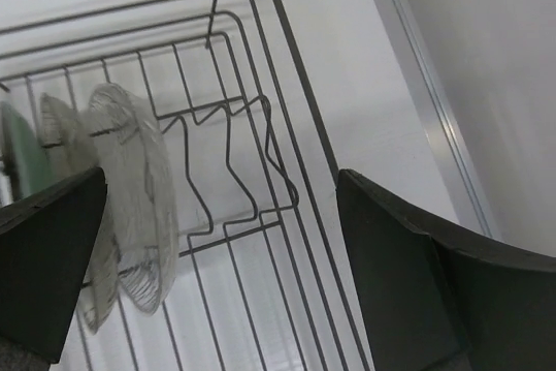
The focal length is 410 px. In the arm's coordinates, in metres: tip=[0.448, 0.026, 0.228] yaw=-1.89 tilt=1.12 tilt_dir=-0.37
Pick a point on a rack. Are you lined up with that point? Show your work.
Rack: pixel (257, 305)
Where the gripper would land if lowered vertically: (201, 206)
Error right in the picture ≈ 0.048 m
Error up in the picture ≈ -0.080 m
Picture right, in the arm's axes = (cos(yaw), sin(yaw)) = (cos(-1.89), sin(-1.89)) = (-0.314, -0.949)
Picture up, in the arm's axes = (-sin(yaw), cos(yaw)) = (0.949, -0.314)
Move = error right · picture right + error up · picture up = 0.048 · (-0.314, -0.949) + (-0.080) · (0.949, -0.314) = (-0.091, -0.020) m
New position = tip + move = (0.448, 0.026) + (-0.091, -0.020) = (0.357, 0.006) m
Distance to move = √((-0.091)² + (-0.020)²) = 0.093 m
Lined up (within 0.02 m)? 0.093 ≥ 0.02, so no
